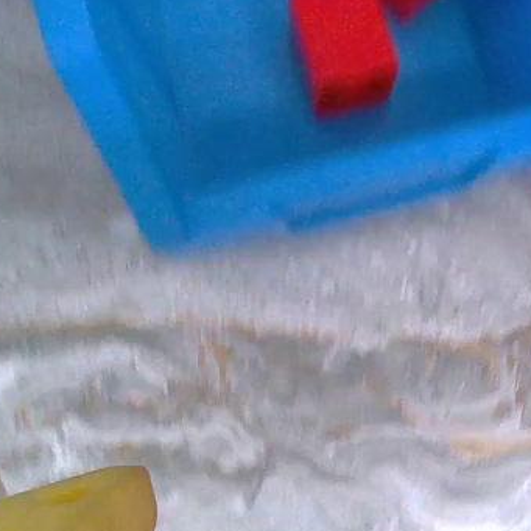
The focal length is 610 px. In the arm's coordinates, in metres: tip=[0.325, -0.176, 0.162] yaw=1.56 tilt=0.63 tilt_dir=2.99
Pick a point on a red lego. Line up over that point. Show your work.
Red lego: pixel (338, 17)
Going straight down, the gripper lands at: (328, 427)
Error right in the picture ≈ 0.000 m
Error up in the picture ≈ 0.146 m
Picture right, in the arm's axes = (cos(yaw), sin(yaw)) = (cos(1.56), sin(1.56)) = (0.011, 1.000)
Picture up, in the arm's axes = (-sin(yaw), cos(yaw)) = (-1.000, 0.011)
Move = error right × picture right + error up × picture up = 0.000 × (0.011, 1.000) + 0.146 × (-1.000, 0.011) = (-0.146, 0.002) m
New position = tip + move = (0.325, -0.176) + (-0.146, 0.002) = (0.179, -0.174) m
Length of the move = √((-0.146)² + 0.002²) = 0.146 m
Lined up before moving (within 0.02 m)? 0.146 ≥ 0.02, so no
